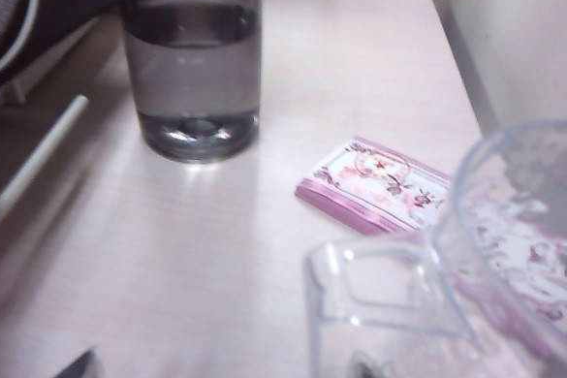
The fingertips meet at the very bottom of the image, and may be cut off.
In this image, how far are the gripper's fingertips from the pink card at (373, 183) in inches? Digits only.
Answer: 5.9
